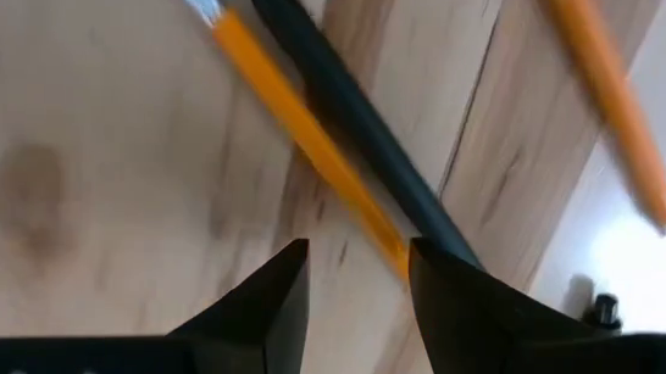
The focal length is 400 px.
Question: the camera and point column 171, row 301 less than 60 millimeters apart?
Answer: No.

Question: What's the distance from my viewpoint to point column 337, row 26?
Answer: The camera is 99 millimeters from point column 337, row 26.

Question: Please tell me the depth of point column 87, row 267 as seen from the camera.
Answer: Estimated at 111 millimeters.

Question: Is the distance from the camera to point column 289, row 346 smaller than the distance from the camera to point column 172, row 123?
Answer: Yes.

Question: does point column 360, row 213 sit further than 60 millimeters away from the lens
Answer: Yes.

